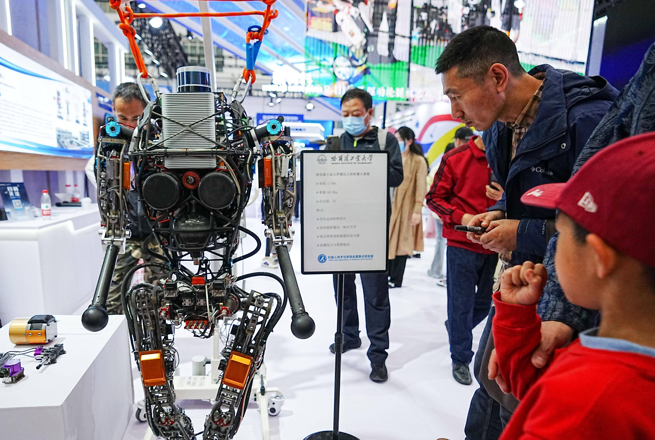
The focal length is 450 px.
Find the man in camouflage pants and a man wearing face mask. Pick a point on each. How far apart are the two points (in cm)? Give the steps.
Man in camouflage pants: pixel (138, 222), depth ≈ 230.6 cm
Man wearing face mask: pixel (369, 281), depth ≈ 245.1 cm
Offset in the image plane ≈ 122.4 cm
Depth offset = 245.1 − 230.6 = 14.5 cm
Total distance = √(offset in the image plane² + depth offset²) = √(122.4² + 14.5²) = 123.3 cm
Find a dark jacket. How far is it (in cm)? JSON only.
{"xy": [546, 150], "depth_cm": 135.0}
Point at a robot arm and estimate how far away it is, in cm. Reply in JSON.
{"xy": [282, 210], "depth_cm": 155.3}
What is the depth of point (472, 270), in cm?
248.7
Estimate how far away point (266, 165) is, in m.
1.509
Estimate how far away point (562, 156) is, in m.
1.346
